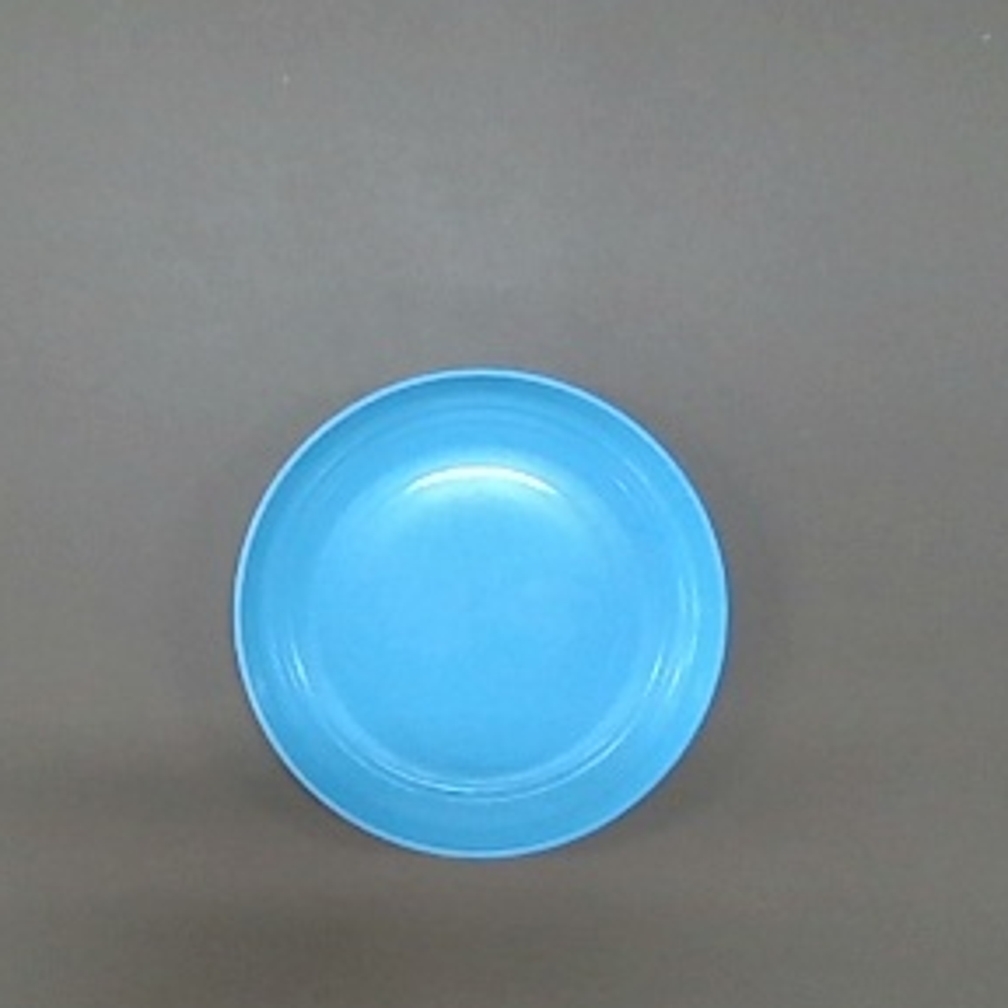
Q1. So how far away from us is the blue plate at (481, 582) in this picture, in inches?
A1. Estimated at 22.1 inches.

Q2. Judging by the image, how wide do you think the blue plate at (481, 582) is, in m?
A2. Close to 0.196 metres.

